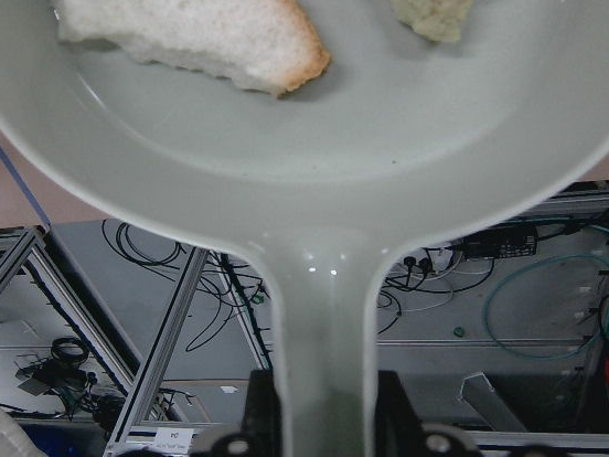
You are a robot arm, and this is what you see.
Q: What margin of depth does the spot at (119, 297) have over the spot at (595, 208)?
A: 67.3 cm.
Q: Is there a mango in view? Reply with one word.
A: No
Q: How far away from the viewer does the spot at (255, 137) sit?
A: 19.7 cm.
Q: Which is the closer of the two, the spot at (361, 305) or the pale dustpan near (296, 174)?
A: The spot at (361, 305).
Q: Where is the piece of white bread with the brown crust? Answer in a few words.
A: In the pale scoop
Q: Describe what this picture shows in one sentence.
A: A pale dustpan-like scoop with a thick handle holds a piece of bread and another crumbly bit, above a grey floor with metal framing and tangled cables.
